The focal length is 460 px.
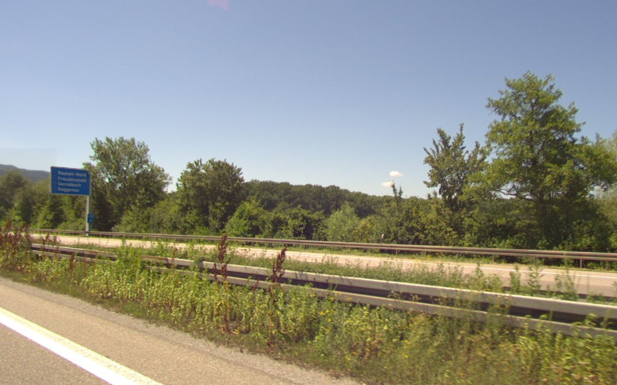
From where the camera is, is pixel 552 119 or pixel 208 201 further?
pixel 208 201

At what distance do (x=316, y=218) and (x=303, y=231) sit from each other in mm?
1593

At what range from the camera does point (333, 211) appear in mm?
38699

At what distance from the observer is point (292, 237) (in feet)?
123

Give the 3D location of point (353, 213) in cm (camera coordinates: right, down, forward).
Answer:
(366, 171, 3691)

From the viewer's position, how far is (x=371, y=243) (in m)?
28.3

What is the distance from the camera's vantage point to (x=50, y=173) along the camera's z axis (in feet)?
195

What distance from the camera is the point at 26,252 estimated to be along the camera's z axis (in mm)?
13848

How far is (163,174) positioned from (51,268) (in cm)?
5640

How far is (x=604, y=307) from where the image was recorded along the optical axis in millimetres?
3674

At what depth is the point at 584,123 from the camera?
970 inches

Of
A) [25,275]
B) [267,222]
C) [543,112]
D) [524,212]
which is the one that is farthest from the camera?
[267,222]

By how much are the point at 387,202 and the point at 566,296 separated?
88.6ft

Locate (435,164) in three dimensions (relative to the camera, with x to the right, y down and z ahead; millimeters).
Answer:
(8232, -1749, 29705)

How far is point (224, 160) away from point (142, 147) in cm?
2427

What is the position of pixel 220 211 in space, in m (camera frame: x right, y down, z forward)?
(-8.73, 1.80, 45.39)

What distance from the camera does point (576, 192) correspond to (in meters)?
23.3

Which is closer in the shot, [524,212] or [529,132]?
[529,132]

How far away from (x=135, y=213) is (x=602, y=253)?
5384cm

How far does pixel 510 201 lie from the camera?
2821 centimetres

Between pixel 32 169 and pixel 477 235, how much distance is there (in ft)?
181

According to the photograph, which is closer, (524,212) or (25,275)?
(25,275)

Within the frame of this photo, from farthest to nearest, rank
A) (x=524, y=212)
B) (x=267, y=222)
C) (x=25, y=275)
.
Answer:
(x=267, y=222)
(x=524, y=212)
(x=25, y=275)
